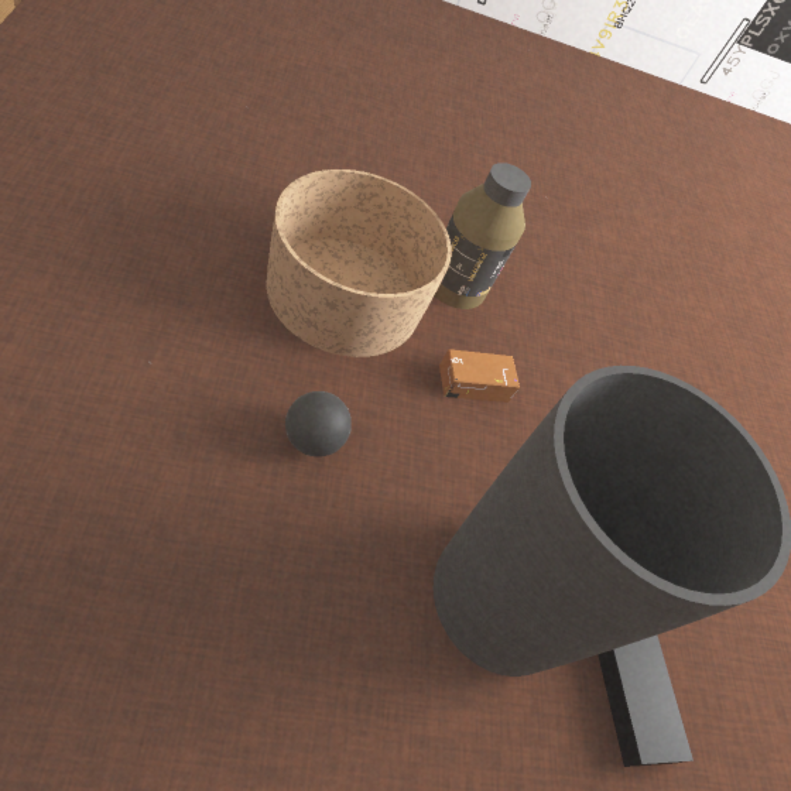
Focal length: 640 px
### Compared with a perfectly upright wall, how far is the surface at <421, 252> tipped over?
around 2 degrees

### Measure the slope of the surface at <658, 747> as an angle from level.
around 0 degrees

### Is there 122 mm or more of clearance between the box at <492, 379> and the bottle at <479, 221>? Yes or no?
no

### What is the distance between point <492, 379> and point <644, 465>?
around 146 mm

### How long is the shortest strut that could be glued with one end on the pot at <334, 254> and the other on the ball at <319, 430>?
around 51 mm

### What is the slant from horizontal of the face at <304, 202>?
around 89 degrees

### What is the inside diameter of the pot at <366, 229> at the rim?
around 116 mm

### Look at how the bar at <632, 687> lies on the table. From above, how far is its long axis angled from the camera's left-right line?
around 86 degrees

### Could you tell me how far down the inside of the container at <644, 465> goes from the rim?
around 157 mm

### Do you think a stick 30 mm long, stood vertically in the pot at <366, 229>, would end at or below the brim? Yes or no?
yes

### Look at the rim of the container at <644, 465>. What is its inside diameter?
around 96 mm

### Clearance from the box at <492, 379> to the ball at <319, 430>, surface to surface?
around 83 mm

